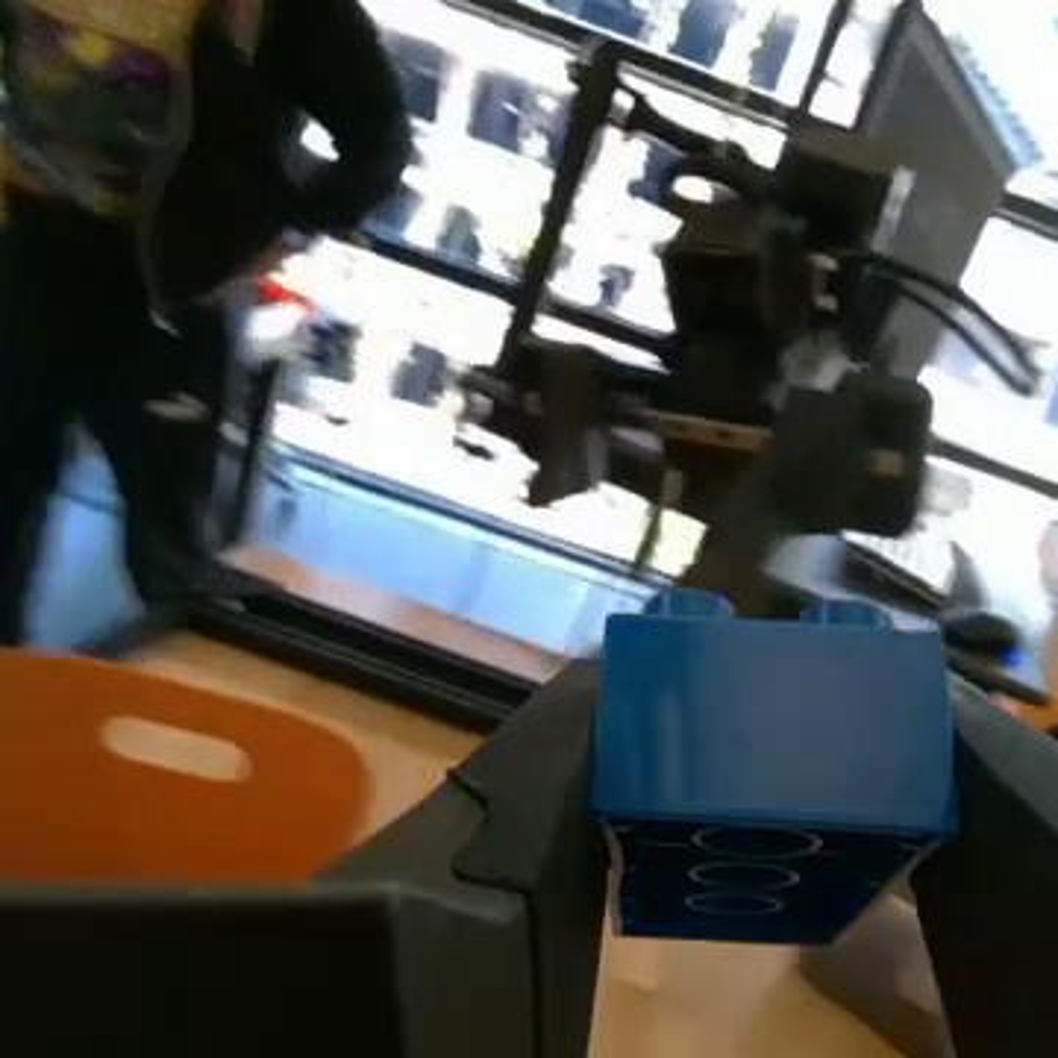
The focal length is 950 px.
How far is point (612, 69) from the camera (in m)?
1.059
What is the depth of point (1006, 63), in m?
2.995
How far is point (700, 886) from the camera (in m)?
0.096
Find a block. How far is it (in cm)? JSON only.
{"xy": [768, 747], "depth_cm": 8.1}
